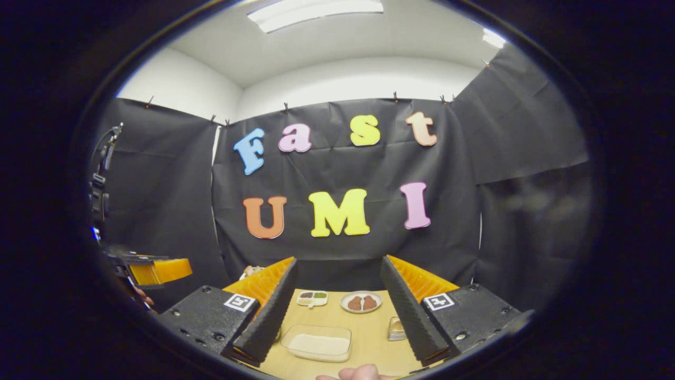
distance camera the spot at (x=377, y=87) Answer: It's about 127.5 cm away.
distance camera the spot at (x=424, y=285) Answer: It's about 8.9 cm away.
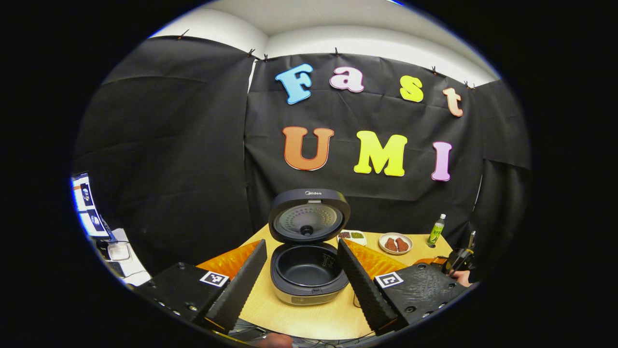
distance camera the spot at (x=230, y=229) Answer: It's about 87.9 cm away.
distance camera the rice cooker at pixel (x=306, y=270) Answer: It's about 42.3 cm away.
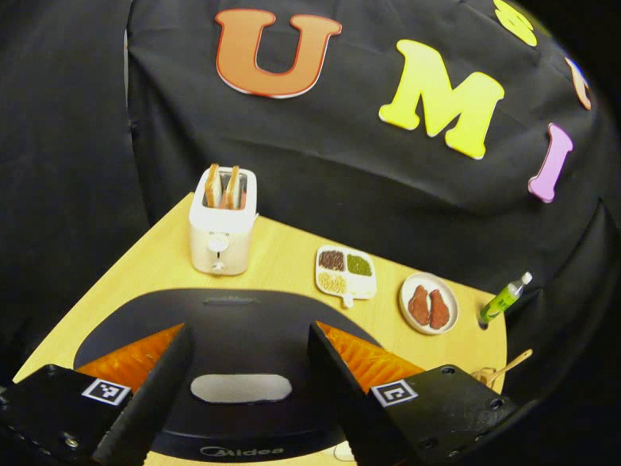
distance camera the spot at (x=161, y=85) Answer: It's about 48.9 cm away.
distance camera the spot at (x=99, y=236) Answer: It's about 62.4 cm away.
